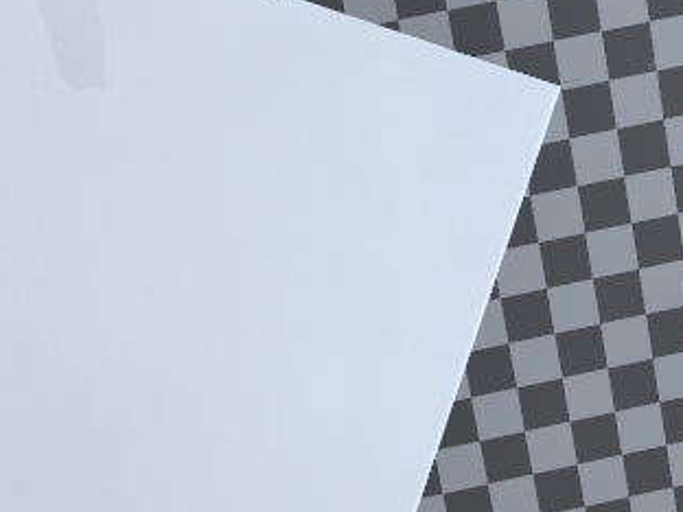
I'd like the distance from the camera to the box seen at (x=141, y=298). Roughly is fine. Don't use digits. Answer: One hundred thirty-four millimetres
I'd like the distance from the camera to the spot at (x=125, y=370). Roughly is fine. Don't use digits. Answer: One hundred thirty-six millimetres
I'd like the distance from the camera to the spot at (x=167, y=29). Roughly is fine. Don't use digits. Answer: One hundred twenty-eight millimetres
